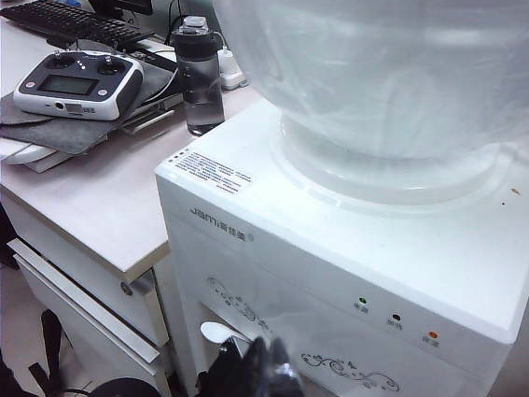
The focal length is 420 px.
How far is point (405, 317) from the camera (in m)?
0.272
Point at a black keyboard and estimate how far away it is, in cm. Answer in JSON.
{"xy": [66, 19], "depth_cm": 104.2}
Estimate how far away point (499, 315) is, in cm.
25.1
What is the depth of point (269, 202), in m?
0.328
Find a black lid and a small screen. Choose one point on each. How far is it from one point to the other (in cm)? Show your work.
Black lid: at (195, 45), depth ≈ 69.6 cm
Small screen: at (77, 84), depth ≈ 69.6 cm
Offset in the image plane ≈ 20.2 cm
Depth offset = 69.6 - 69.6 = 0.0 cm
Total distance = √(offset in the image plane² + depth offset²) = √(20.2² + 0.0²) = 20.2 cm
